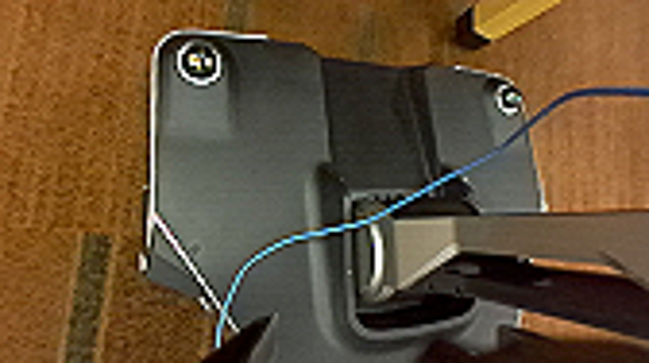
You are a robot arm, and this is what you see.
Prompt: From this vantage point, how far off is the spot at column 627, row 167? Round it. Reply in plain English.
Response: Maybe 128 centimeters.

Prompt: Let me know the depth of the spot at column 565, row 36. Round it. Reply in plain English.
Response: 121 centimeters.

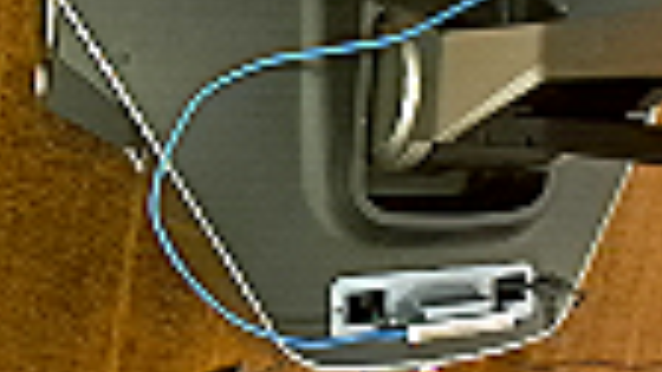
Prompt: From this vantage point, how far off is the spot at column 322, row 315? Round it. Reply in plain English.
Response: Maybe 45 centimeters.

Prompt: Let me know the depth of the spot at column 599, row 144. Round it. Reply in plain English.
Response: 28 centimeters.

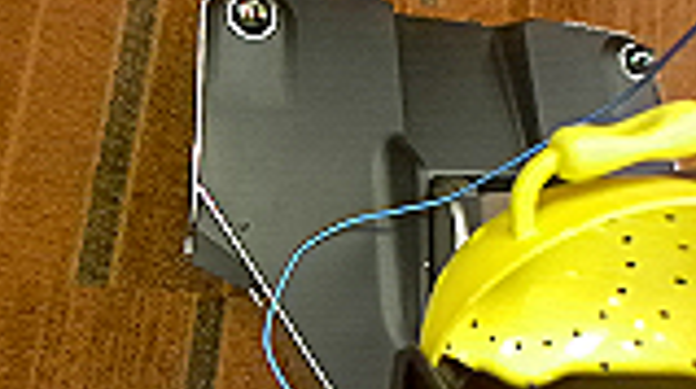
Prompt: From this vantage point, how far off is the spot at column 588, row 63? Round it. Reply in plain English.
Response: Maybe 56 centimeters.

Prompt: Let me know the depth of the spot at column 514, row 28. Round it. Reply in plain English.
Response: 56 centimeters.

